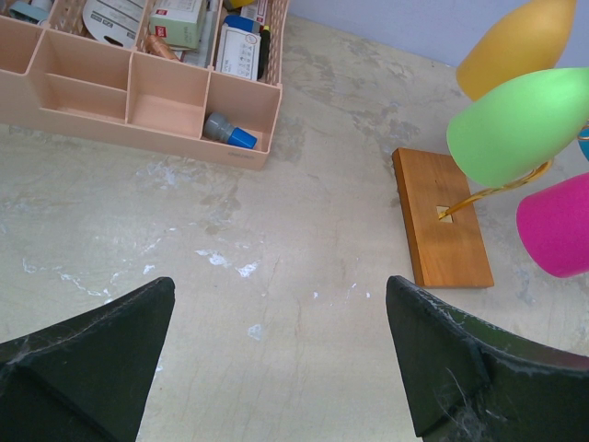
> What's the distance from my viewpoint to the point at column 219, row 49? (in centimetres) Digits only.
47.2
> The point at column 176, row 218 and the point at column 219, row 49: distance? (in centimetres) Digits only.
23.6
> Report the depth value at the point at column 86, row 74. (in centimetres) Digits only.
39.5
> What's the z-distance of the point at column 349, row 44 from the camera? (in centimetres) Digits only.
62.6
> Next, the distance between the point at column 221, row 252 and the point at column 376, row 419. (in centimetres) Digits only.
25.8
